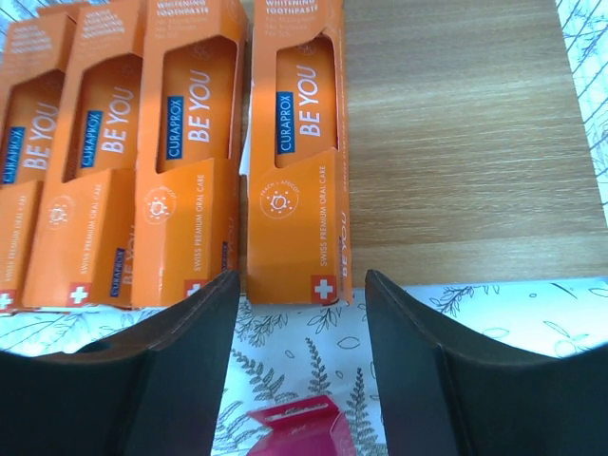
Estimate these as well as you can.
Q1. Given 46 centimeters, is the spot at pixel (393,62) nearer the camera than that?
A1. yes

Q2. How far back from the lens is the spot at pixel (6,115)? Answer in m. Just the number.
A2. 0.189

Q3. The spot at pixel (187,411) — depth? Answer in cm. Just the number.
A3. 8.6

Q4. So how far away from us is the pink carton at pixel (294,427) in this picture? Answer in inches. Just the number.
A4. 6.0

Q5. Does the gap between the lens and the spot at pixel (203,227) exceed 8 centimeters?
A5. yes

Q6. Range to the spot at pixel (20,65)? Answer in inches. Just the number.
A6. 7.6

